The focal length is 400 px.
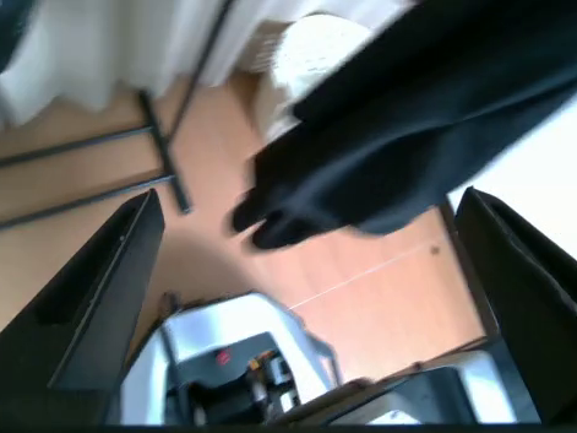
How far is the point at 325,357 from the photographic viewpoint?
3.467ft

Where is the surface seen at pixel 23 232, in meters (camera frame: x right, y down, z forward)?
(-0.694, 0.041, 1.030)

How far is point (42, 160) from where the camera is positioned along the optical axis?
1.08 meters

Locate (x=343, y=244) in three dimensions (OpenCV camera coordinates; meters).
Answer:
(0.196, 0.099, 1.429)

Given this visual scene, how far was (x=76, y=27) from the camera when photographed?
31.14 inches

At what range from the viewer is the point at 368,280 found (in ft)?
4.72

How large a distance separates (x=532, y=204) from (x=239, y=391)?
42.77 inches

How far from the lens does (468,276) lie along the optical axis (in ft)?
5.36

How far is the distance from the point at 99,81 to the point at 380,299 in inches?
44.09

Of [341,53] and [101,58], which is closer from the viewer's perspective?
[101,58]

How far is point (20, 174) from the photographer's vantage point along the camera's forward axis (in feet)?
3.45

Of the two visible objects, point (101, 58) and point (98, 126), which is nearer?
point (101, 58)

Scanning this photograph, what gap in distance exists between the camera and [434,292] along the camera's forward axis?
155.3cm

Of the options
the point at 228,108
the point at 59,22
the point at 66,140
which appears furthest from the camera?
the point at 228,108

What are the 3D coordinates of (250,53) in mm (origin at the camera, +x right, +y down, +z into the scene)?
(-124, -533, 1299)

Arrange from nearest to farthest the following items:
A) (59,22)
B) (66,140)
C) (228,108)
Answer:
(59,22) → (66,140) → (228,108)

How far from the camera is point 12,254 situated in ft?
3.31

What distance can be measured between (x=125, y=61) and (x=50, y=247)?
53.7 centimetres

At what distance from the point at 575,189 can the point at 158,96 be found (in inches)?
50.29

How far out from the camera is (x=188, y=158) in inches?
49.32

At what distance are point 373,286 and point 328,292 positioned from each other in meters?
0.19

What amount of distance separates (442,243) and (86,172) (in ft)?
4.36
